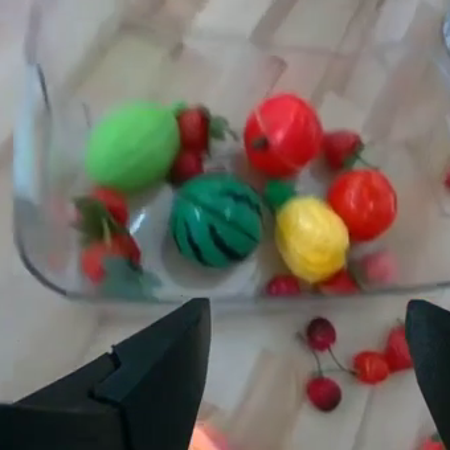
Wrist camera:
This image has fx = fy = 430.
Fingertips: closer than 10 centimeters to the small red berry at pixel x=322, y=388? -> no
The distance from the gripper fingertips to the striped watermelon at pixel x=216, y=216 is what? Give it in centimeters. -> 15.4
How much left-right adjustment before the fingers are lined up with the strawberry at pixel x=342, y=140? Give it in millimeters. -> right 45
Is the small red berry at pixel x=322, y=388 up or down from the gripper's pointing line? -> down
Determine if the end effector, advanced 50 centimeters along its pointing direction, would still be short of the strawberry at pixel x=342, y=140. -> no
